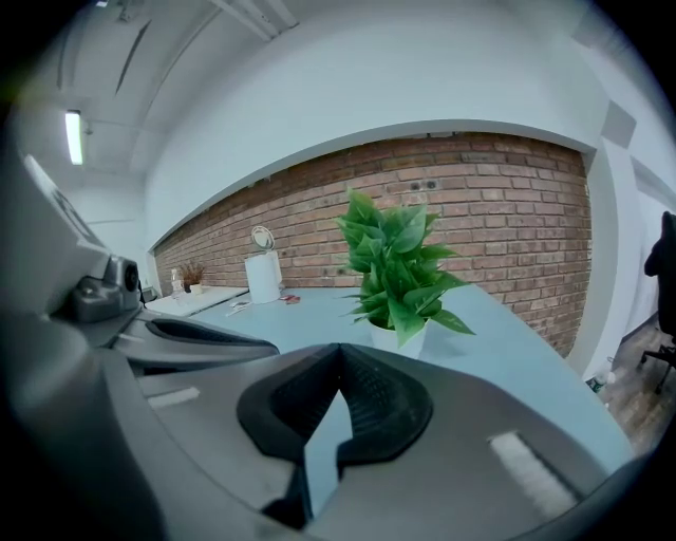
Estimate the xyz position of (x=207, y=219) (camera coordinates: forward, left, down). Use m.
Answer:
(1.088, 1.121, -0.405)

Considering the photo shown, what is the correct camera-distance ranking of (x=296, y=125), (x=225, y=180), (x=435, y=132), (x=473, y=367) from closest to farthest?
(x=473, y=367) → (x=435, y=132) → (x=296, y=125) → (x=225, y=180)

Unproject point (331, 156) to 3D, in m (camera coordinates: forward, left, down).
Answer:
(0.687, 0.046, -0.538)

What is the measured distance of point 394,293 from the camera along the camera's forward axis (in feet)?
0.76

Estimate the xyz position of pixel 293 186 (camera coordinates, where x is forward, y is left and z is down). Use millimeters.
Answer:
(782, 254, -432)

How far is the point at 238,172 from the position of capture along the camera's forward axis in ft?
2.42

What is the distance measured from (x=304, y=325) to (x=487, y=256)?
0.77 metres

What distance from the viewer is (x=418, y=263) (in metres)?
0.22

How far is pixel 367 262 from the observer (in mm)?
237

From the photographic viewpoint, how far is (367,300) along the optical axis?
9.64 inches

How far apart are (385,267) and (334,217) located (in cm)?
57.5

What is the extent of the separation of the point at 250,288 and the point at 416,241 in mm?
709

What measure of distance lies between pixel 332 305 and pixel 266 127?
0.94 metres

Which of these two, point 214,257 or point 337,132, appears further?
point 214,257

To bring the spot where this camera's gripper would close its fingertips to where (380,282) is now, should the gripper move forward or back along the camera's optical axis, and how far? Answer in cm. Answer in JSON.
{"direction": "forward", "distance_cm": 12.8}

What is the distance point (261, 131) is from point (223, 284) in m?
1.14

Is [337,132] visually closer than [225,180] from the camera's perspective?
Yes

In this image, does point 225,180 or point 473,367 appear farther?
point 225,180

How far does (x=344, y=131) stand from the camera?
52.5cm

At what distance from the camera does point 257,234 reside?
0.72 metres

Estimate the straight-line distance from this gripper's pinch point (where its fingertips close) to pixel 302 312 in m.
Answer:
0.47

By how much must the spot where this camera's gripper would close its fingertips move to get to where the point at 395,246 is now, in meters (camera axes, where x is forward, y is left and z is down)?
(0.110, -0.084, -0.082)

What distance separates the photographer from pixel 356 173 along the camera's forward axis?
66.8 cm

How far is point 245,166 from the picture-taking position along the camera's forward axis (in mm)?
713

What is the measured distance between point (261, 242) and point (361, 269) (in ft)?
2.21

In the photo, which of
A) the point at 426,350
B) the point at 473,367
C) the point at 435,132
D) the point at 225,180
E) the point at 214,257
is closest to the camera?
the point at 473,367

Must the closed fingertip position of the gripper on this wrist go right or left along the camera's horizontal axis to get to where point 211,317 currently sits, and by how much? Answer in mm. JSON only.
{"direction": "left", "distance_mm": 527}
